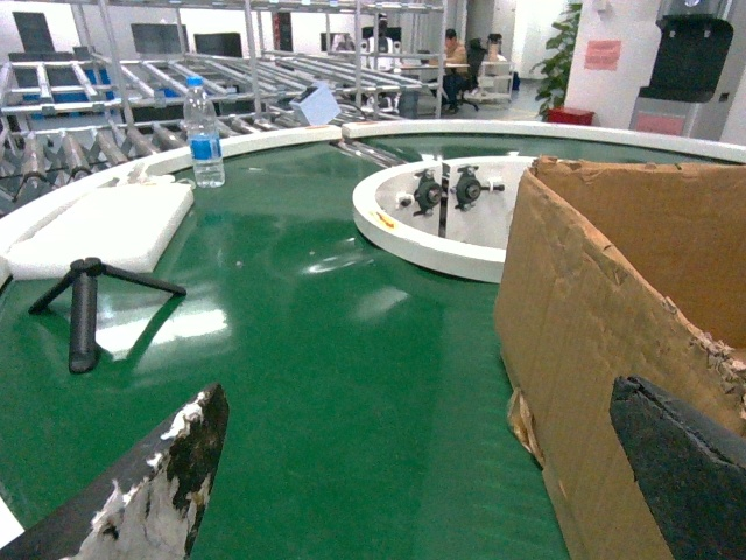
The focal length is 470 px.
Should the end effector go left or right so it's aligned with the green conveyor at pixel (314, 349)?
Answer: Confirmed: left.
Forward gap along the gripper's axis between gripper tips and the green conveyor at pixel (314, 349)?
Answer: Roughly 333 millimetres ahead of the tips.
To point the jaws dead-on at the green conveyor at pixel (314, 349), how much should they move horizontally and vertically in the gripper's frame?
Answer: Move 84 millimetres left and 243 millimetres down.
